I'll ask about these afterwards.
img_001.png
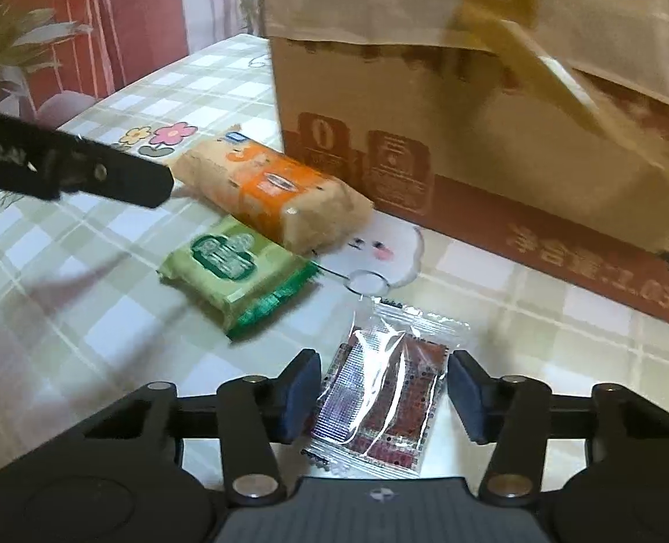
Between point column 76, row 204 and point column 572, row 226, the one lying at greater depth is point column 76, row 204.
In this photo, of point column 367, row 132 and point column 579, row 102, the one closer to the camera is point column 579, row 102.
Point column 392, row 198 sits 21.6 centimeters from the camera.
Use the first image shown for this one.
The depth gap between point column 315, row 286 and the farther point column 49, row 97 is 19.4 centimeters.
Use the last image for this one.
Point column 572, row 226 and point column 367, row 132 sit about 10.3 centimeters from each other.
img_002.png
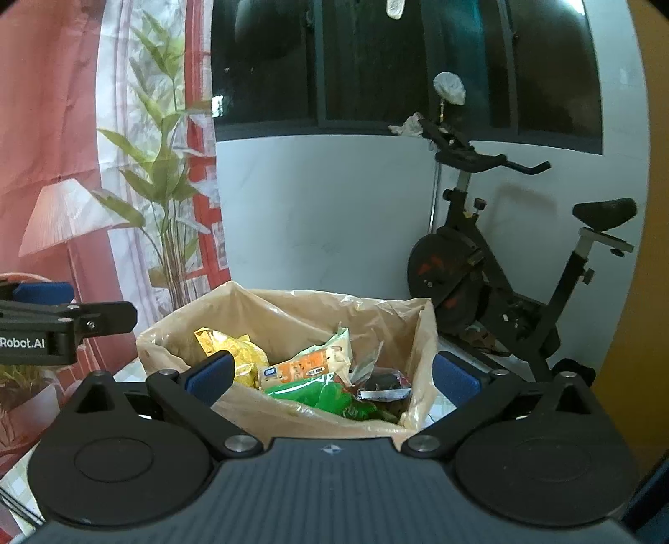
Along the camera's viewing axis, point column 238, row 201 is 113.0 centimeters out.
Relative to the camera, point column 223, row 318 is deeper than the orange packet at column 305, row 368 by 8.8 centimeters.
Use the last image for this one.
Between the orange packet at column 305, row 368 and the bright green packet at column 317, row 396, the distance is 6.2 centimeters.
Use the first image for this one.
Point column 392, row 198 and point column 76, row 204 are 22.2 centimeters apart.
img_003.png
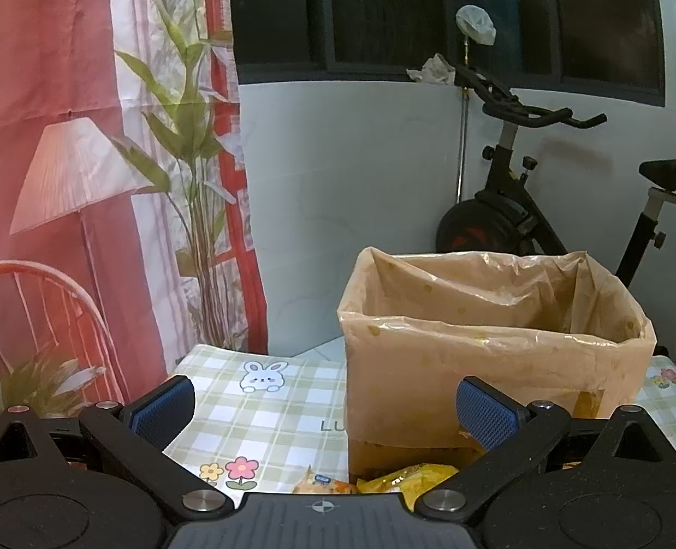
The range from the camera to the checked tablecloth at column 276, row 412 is 54.1 centimeters.
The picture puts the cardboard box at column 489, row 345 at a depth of 29.9 centimeters.
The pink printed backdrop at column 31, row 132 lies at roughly 34.6 centimeters from the camera.
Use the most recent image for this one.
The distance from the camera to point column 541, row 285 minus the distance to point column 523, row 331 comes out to 17.0 centimeters.
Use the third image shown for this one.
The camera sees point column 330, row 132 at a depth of 130.6 centimeters.
